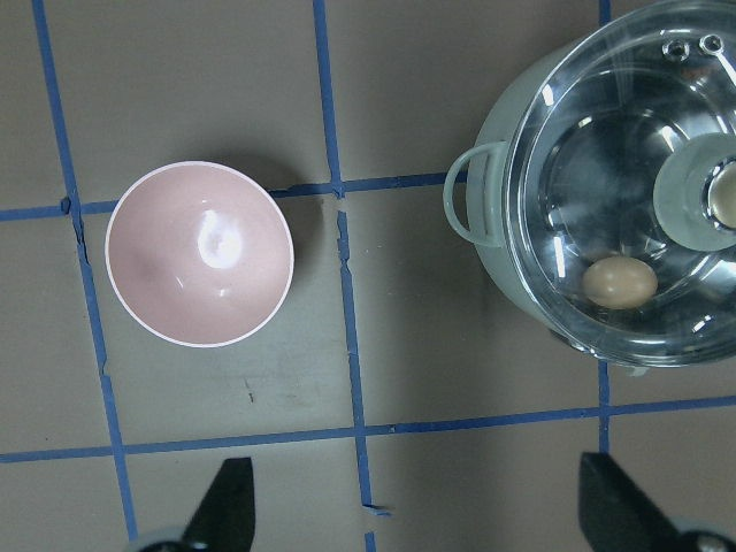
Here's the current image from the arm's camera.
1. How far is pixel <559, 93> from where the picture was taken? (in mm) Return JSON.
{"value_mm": 347}
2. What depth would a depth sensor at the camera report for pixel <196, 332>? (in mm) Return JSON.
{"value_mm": 446}
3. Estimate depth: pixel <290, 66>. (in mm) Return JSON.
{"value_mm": 461}
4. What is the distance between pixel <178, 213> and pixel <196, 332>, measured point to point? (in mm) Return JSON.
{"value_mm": 108}
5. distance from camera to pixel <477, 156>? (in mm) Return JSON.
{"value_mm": 392}
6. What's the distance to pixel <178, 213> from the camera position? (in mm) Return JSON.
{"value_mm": 469}
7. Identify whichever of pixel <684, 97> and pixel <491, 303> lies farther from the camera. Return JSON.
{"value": "pixel <491, 303>"}
